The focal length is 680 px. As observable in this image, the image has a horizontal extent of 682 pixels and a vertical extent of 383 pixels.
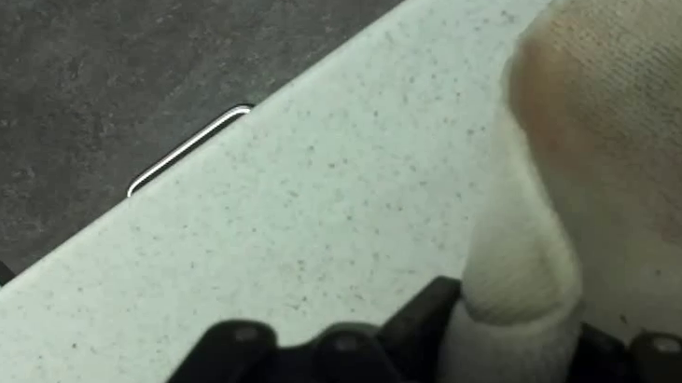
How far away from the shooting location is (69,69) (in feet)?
4.458

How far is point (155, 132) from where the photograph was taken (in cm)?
134.2

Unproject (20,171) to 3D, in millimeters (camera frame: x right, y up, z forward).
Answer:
(-693, 42, 1467)

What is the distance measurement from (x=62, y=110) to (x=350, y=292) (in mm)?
1278

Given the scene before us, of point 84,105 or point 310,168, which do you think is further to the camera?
point 84,105

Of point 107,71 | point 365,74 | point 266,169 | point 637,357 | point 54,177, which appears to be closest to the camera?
point 637,357

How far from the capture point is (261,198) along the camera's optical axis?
0.264 meters

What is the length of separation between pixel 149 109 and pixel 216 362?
1278 mm

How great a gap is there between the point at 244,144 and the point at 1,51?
4.395 ft

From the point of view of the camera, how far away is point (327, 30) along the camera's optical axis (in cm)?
118.2

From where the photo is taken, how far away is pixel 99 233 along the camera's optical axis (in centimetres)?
29.3

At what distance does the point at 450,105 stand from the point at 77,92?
127.8cm

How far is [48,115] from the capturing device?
140.4 cm

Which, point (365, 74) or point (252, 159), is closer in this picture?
point (365, 74)

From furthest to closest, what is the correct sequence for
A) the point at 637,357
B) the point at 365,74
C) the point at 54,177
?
the point at 54,177 > the point at 365,74 > the point at 637,357

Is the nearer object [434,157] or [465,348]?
[465,348]

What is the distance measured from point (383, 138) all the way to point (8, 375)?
0.763 ft

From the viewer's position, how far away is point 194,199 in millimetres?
273

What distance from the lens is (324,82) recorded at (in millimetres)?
243

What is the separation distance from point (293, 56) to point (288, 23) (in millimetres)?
56

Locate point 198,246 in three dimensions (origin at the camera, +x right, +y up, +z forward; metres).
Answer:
(-0.059, -0.023, 0.280)

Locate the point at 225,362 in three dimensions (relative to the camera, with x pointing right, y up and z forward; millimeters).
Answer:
(-20, -29, 117)

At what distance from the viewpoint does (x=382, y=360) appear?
0.391ft
